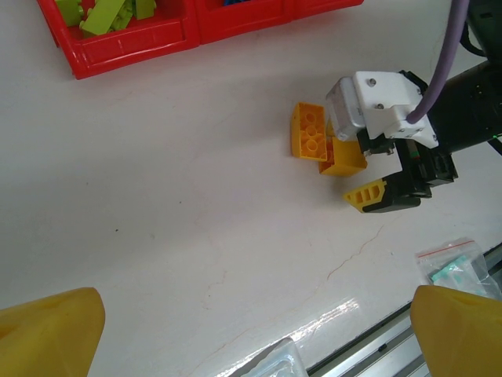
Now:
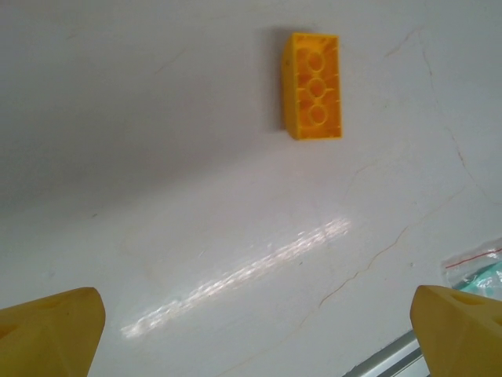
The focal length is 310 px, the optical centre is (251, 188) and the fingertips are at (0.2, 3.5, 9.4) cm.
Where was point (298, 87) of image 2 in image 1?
[300, 130]
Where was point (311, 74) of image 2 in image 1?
[308, 123]
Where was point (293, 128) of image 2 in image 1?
[297, 151]
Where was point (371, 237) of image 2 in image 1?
[358, 230]
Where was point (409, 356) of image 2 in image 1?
[404, 333]
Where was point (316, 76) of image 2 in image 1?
[311, 125]
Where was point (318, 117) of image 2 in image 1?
[312, 147]
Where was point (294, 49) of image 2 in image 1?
[298, 109]
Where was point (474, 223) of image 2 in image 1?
[434, 226]
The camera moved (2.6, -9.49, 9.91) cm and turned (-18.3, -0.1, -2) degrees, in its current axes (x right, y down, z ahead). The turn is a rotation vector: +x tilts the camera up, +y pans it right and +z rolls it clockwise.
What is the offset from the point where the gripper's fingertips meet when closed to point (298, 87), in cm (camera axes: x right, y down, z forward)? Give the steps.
In image 1: (300, 130)
Lens distortion: small
With the camera's turn undone = (300, 130) rotated by (18.3, 0.1, 2) degrees = (311, 19)
Parallax in y = 19 − 87 = -68 px
Pixels from centre = 19 − 188 = -169 px
Depth = (focal length × move down − pixels from centre × move ahead) ÷ parallax = (310 × (-9.49) − (-169) × 9.91) ÷ (-68) = (-2941.9 − (-1674.79)) ÷ (-68) = -1267.11 ÷ (-68) = 18.6 cm
Right of the camera = (x − centre x) × depth ÷ focal length = (298 − 251) × 18.6 ÷ 310 = 2.8 cm
Down from the camera = (y − centre y) × depth ÷ focal length = (87 − 188) × 18.6 ÷ 310 = -6.1 cm
From the fingertips = (right, down, depth) − fingertips = (2.8, -6.1, 18.6) − (0.2, 3.5, 9.4) = (2.6, -9.6, 9.2) cm
Between the fingers? no
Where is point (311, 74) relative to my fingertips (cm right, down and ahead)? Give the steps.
In image 1: (308, 123)
Lens distortion: small
With the camera's turn undone = (308, 123) rotated by (18.3, 0.1, 2) degrees = (320, 10)
Parallax in y = 10 − 74 = -64 px
Pixels from centre = 10 − 188 = -178 px
Depth = (focal length × move down − pixels from centre × move ahead) ÷ parallax = (310 × (-9.49) − (-178) × 9.91) ÷ (-64) = (-2941.9 − (-1763.98)) ÷ (-64) = -1177.92 ÷ (-64) = 18.4 cm
Right of the camera = (x − centre x) × depth ÷ focal length = (311 − 251) × 18.4 ÷ 310 = 3.6 cm
Down from the camera = (y − centre y) × depth ÷ focal length = (74 − 188) × 18.4 ÷ 310 = -6.8 cm
From the fingertips = (right, down, depth) − fingertips = (3.6, -6.8, 18.4) − (0.2, 3.5, 9.4) = (3.4, -10.3, 9.0) cm
Between the fingers? no
